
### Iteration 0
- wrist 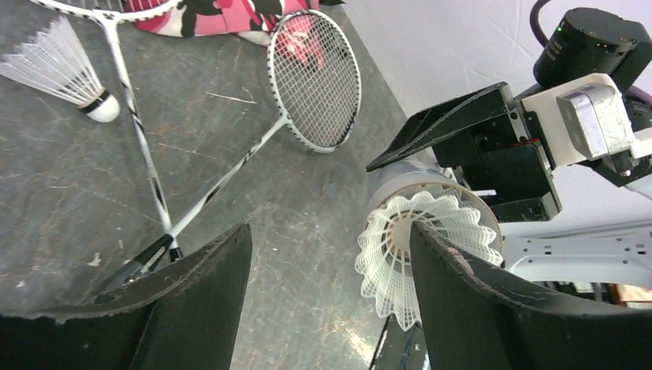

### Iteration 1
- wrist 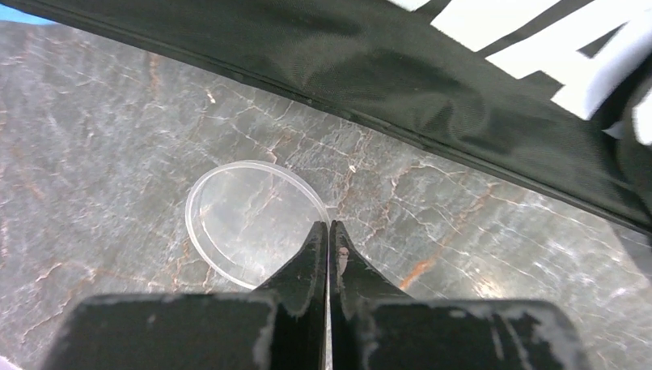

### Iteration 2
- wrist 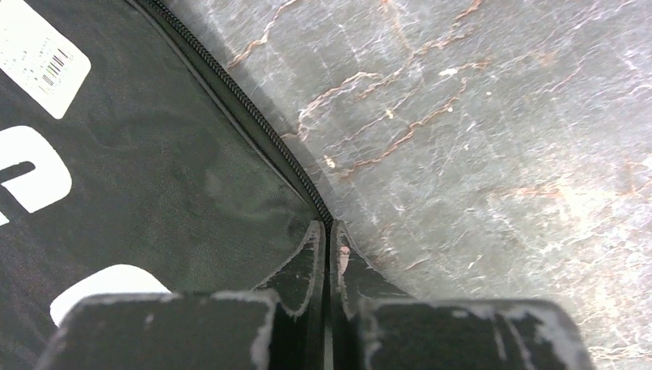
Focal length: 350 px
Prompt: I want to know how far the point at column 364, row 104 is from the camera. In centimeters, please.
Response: Approximately 14.4 cm.

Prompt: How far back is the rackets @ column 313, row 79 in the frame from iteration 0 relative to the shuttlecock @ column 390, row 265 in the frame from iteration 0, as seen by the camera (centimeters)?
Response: By about 33.8 cm.

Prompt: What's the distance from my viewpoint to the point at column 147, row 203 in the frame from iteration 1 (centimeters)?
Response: 18.6 cm, roughly.

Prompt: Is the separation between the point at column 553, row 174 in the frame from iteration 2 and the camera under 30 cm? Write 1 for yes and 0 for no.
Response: 1

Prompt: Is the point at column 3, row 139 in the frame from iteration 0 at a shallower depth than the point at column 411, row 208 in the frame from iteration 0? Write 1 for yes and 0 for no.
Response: 0

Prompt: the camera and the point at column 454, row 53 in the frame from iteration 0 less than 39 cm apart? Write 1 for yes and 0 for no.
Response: 0

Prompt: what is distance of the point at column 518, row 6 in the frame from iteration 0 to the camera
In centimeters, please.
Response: About 58.8 cm from the camera.

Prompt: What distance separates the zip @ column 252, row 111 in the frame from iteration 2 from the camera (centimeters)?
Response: About 15.5 cm.

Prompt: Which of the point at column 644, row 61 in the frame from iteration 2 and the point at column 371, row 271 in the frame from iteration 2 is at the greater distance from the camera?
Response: The point at column 644, row 61 in the frame from iteration 2, I'd say.

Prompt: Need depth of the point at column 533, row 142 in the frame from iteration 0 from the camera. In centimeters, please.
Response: About 25.8 cm from the camera.

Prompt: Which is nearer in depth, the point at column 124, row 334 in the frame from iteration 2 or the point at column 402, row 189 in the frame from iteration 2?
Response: Should be the point at column 124, row 334 in the frame from iteration 2.

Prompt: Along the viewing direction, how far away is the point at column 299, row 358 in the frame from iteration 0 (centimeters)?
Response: About 40.5 cm from the camera.

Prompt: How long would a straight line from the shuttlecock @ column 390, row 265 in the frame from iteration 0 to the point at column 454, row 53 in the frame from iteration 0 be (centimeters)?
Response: Estimated: 61.6 cm.

